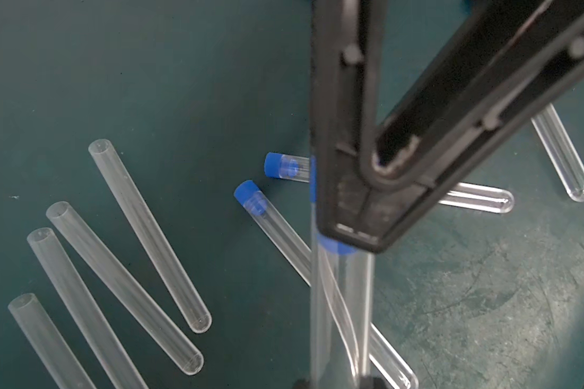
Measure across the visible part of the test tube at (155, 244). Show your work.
True size ≈ 15.7 cm
Opposite edges: (96, 140), (205, 330)
Size in the image = √((205 - 96)² + (330 - 140)²) = 219 px
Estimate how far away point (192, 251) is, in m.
0.239
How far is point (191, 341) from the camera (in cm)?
22.7
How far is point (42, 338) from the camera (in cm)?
23.7
